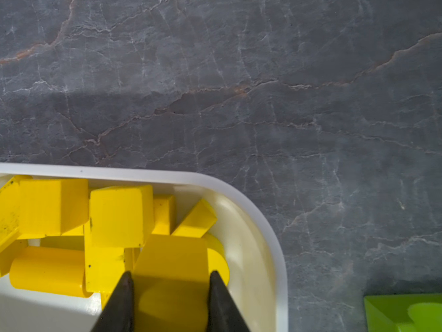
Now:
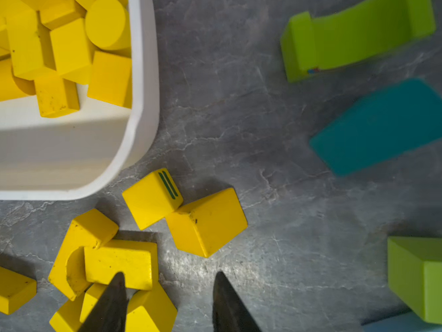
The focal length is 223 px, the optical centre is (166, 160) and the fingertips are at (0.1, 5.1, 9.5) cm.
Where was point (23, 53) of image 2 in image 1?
[101, 271]
